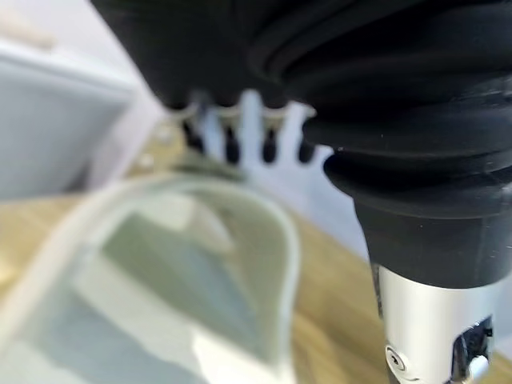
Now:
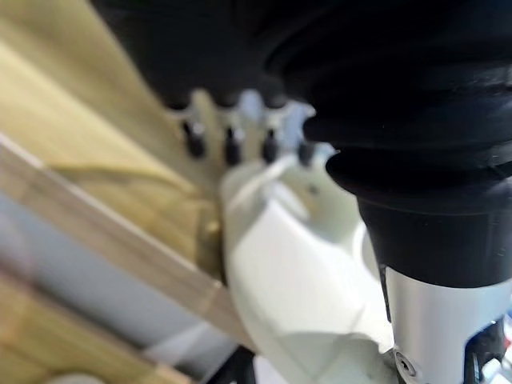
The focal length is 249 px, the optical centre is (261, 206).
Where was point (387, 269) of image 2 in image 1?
on the gripper
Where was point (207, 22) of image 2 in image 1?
on the gripper
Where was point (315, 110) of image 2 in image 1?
on the gripper
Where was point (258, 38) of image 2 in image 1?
on the gripper
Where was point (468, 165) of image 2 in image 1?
on the gripper
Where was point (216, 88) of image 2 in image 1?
on the gripper
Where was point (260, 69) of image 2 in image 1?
on the gripper
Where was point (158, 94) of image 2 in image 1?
on the gripper
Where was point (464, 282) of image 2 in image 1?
on the gripper
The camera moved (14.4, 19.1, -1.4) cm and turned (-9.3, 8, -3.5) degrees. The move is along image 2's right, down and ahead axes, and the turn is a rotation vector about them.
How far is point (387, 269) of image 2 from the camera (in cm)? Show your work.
Same point in image 1: it moves with the camera, so can't triangulate
Depth by eye ≈ 9.6 cm
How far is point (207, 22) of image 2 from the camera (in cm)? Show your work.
Same point in image 1: it moves with the camera, so can't triangulate
Depth by eye ≈ 6.7 cm
